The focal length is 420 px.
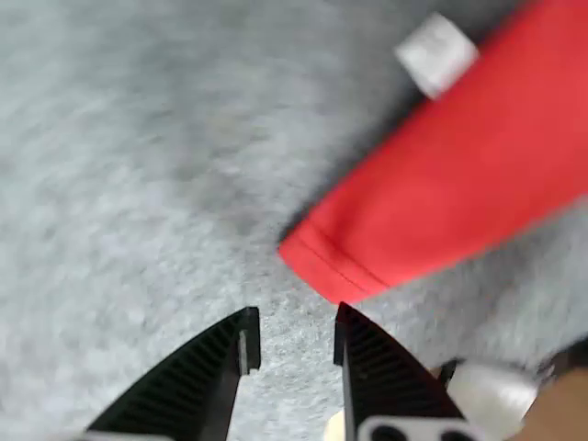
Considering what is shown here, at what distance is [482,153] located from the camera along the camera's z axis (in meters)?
0.144

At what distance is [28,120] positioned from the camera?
107 mm

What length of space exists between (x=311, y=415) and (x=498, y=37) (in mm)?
214

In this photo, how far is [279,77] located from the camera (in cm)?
11.5

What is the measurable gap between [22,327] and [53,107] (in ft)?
0.286

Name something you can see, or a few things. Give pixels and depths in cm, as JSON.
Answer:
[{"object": "white tag", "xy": [436, 54], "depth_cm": 12.1}]

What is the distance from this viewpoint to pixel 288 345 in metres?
0.195

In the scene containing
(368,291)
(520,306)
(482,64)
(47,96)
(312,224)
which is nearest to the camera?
(47,96)

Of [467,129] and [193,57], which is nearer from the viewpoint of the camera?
[193,57]

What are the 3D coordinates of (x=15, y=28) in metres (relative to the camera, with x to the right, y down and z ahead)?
(-0.060, -0.043, 0.094)

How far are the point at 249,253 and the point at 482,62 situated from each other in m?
0.096

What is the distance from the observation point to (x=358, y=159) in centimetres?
13.8

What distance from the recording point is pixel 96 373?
176 mm

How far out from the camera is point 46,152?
0.114 meters

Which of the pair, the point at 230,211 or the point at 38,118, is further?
the point at 230,211

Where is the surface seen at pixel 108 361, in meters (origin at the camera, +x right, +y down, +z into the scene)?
(-0.072, 0.059, 0.173)

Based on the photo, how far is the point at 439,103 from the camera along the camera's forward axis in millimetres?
131

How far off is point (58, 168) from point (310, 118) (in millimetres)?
73
